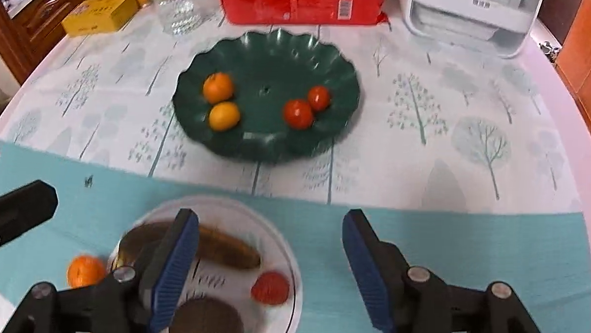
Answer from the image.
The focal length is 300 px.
### How broad is the green plate at (x=275, y=67)? Reply in plain English.
Approximately 23.8 cm.

### quick check: the small orange fruit at (x=218, y=87) or the yellow box at (x=106, y=14) closer to cam? Reply in plain English.
It looks like the small orange fruit is nearer.

